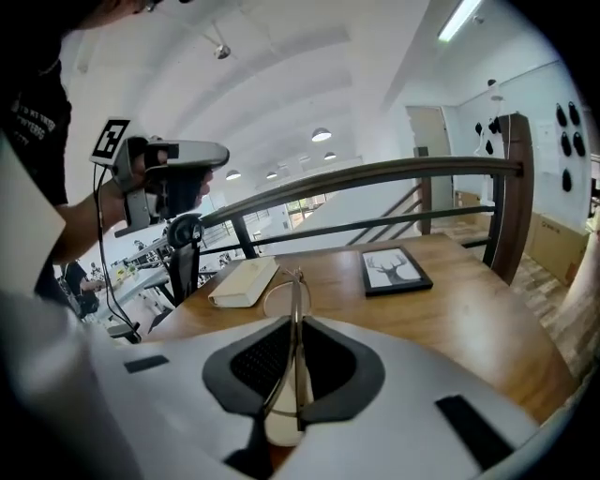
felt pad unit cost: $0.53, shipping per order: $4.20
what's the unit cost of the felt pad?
The felt pad costs $0.53 per unit.

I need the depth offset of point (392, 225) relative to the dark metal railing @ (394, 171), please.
1.33 m

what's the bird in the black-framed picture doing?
It's not a bird, it shows antlers.

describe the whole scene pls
A gripper is over a wooden table next to a dark railing, with glasses at its jaws and a cream book-like item and a framed picture nearby. On the left, someone holds a handheld device with a black and white marker on it. Behind is a bright white room with hanging lamps, cardboard boxes and dark items hung on the right wall.

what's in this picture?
A gripper's-eye view of a wooden tabletop with a pair of glasses, a cream book-like object and a black-framed antler picture, with a person holding another gripper device on the left.

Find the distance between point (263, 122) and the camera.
3.29 m

